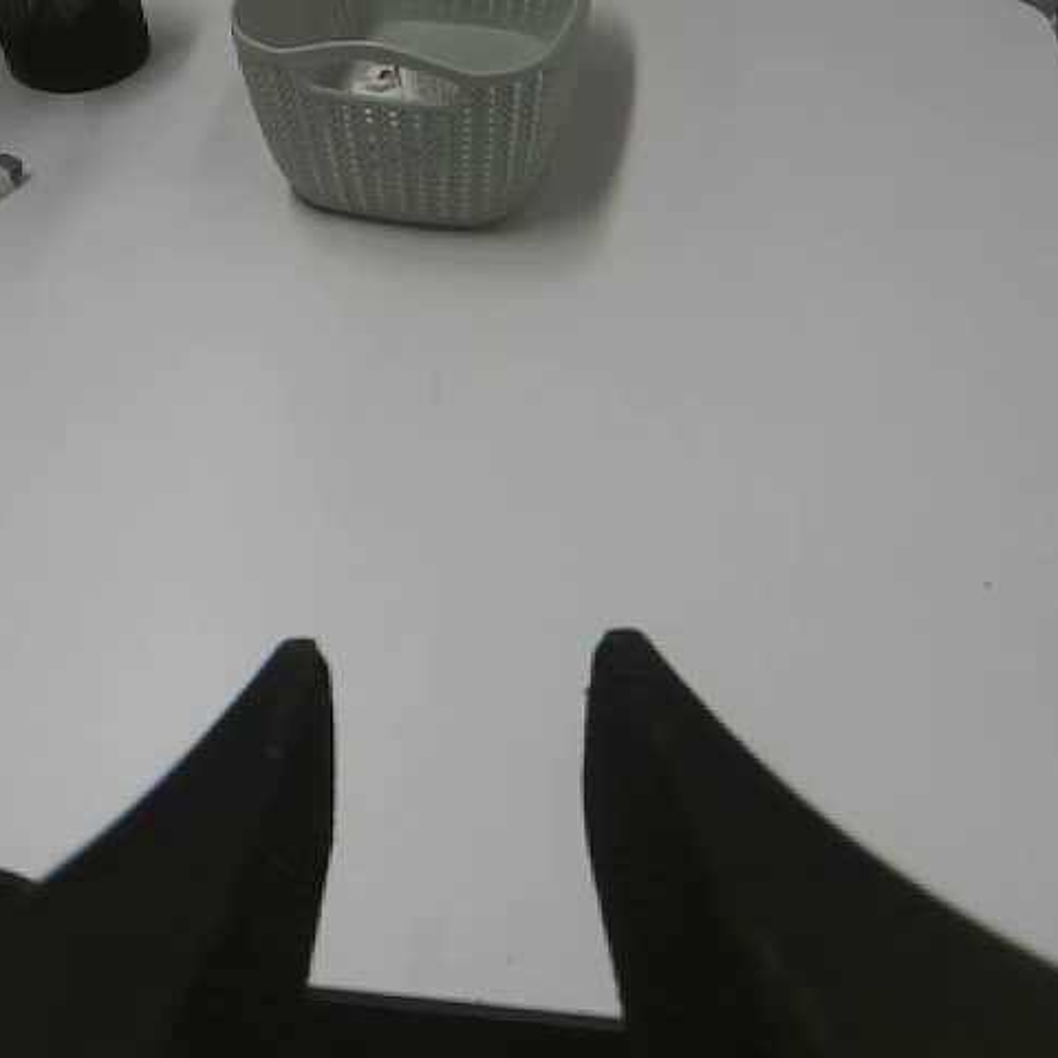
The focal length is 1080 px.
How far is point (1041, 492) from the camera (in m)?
0.418
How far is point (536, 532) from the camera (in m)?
0.406
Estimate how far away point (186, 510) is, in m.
0.413
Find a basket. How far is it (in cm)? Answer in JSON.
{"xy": [415, 111], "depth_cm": 45.2}
